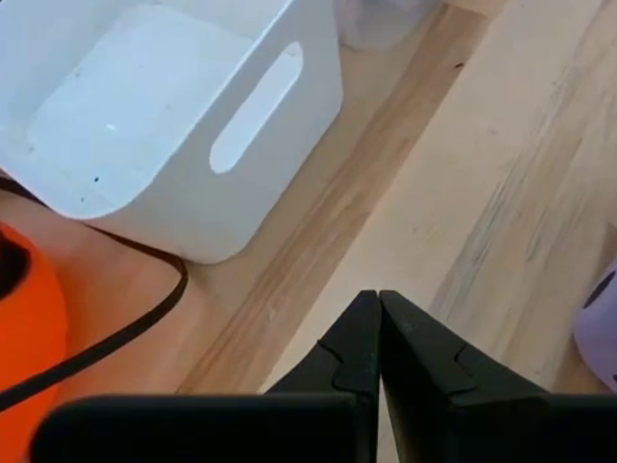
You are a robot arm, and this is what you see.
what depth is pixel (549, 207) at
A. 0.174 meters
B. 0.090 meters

A. 0.174 meters

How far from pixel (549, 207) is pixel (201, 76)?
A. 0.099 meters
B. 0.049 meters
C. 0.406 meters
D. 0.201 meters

D. 0.201 meters

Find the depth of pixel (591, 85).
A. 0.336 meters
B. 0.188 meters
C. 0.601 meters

B. 0.188 meters

